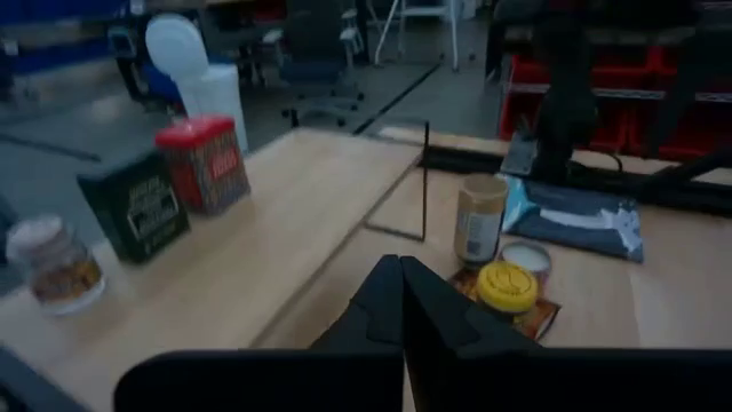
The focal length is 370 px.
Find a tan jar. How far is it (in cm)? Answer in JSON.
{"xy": [480, 218], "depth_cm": 43.9}
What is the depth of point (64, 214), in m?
2.112
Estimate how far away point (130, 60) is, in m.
3.263
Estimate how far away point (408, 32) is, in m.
5.256
